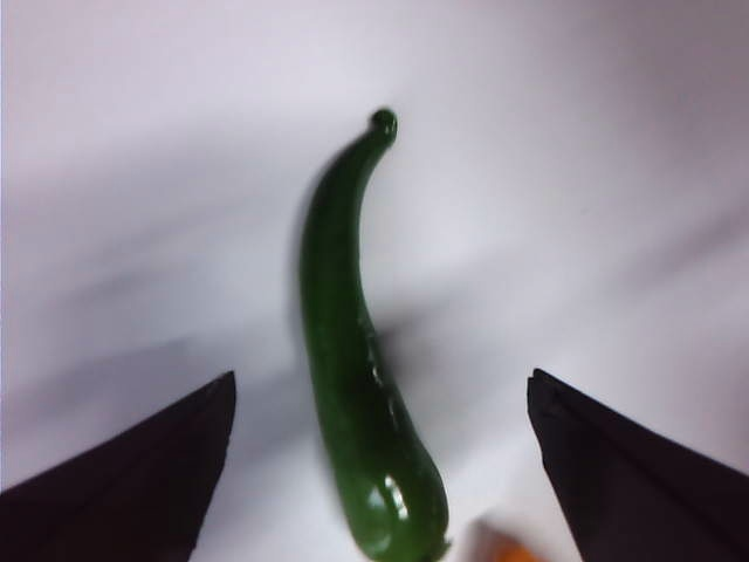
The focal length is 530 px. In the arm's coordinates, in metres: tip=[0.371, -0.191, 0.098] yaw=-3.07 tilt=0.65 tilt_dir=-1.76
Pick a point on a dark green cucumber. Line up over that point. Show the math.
Dark green cucumber: pixel (352, 364)
Where the gripper would land: (357, 398)
Gap right in the picture ≈ -0.002 m
Gap up in the picture ≈ 0.011 m
Picture right, in the arm's axes = (cos(yaw), sin(yaw)) = (cos(-3.07), sin(-3.07)) = (-0.997, -0.072)
Picture up, in the arm's axes = (-sin(yaw), cos(yaw)) = (0.072, -0.997)
Move = gap right × picture right + gap up × picture up = -0.002 × (-0.997, -0.072) + 0.011 × (0.072, -0.997) = (0.003, -0.011) m
New position = tip + move = (0.371, -0.191) + (0.003, -0.011) = (0.374, -0.202) m
Length of the move = √(0.003² + (-0.011)²) = 0.011 m
Already lined up (within 0.02 m)? 0.011 < 0.02, so yes
